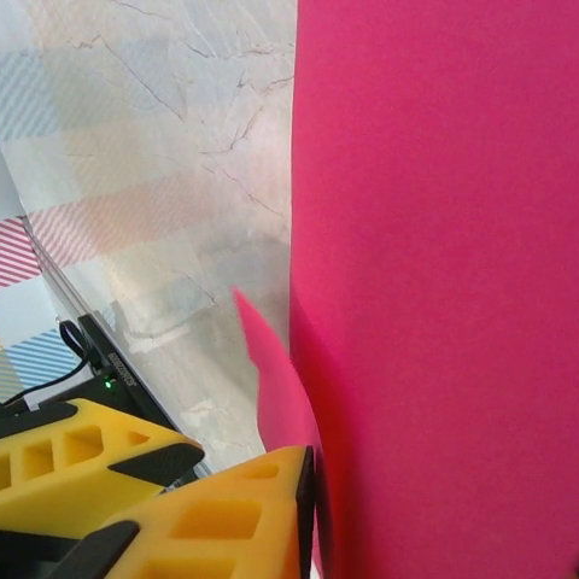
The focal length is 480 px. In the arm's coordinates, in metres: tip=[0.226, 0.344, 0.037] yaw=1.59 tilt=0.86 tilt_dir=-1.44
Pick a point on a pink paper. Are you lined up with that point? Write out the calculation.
Pink paper: pixel (506, 308)
Going straight down, the gripper lands at: (334, 470)
Offset right in the image ~ 0.018 m
Offset up in the image ~ 0.039 m
Image right, in the arm's axes = (cos(yaw), sin(yaw)) = (cos(1.59), sin(1.59)) = (-0.019, 1.000)
Image up, in the arm's axes = (-sin(yaw), cos(yaw)) = (-1.000, -0.019)
Move = offset right * image right + offset up * image up = 0.018 * (-0.019, 1.000) + 0.039 * (-1.000, -0.019) = (-0.039, 0.017) m
Target = tip + move = (0.226, 0.344) + (-0.039, 0.017) = (0.187, 0.361) m
Distance to move = sqrt((-0.039)**2 + 0.017**2) = 0.043 m
Lined up (within 0.02 m)? 0.043 >= 0.02, so no
